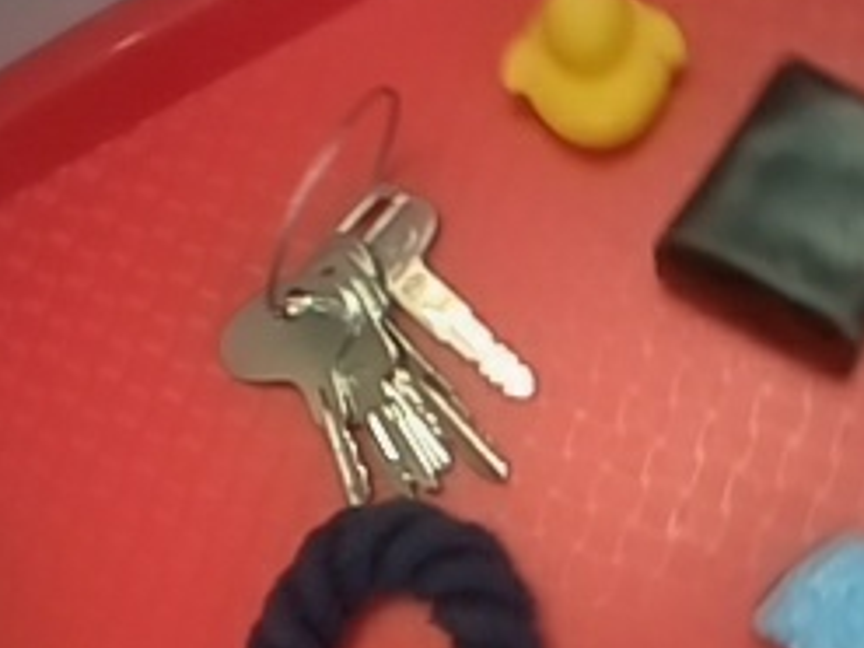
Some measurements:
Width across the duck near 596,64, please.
3.0 cm
